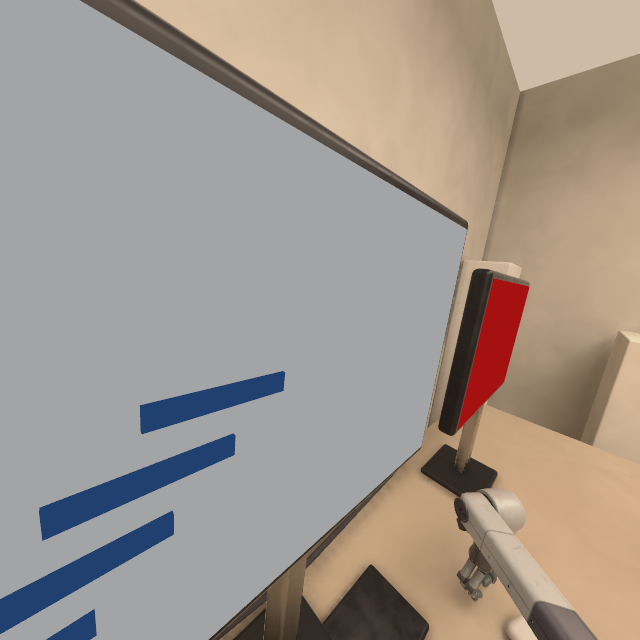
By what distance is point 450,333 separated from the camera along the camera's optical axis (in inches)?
89.61

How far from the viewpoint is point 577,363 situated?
2111 mm

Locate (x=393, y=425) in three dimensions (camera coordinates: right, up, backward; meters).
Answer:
(0.141, -0.202, -0.495)

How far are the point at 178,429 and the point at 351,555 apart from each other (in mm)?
775

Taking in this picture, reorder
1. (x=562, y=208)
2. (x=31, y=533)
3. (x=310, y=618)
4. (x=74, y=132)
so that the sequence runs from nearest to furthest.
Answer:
(x=74, y=132), (x=31, y=533), (x=310, y=618), (x=562, y=208)

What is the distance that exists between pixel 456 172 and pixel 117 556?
2218mm

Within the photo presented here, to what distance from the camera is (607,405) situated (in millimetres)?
1497

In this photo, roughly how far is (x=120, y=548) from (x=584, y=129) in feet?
10.801

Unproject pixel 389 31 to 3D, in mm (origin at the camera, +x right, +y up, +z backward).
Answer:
(281, 1168, -1047)

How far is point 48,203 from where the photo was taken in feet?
0.434

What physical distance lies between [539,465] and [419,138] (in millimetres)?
1684

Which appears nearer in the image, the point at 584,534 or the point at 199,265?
the point at 199,265

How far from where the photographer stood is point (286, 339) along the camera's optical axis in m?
0.263

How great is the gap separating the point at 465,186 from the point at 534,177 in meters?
0.891

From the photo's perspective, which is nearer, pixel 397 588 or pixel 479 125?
pixel 397 588

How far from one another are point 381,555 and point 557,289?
2503 millimetres

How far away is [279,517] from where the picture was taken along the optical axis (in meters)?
0.316

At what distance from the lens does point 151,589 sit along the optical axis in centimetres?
21.9

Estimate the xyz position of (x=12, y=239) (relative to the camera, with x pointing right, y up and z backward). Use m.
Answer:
(-0.151, 0.039, -0.127)

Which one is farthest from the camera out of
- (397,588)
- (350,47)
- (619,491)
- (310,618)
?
(619,491)

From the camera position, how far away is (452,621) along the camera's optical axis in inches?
23.34

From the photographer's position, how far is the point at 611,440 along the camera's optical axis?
1.493m

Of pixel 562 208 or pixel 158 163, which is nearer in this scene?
pixel 158 163
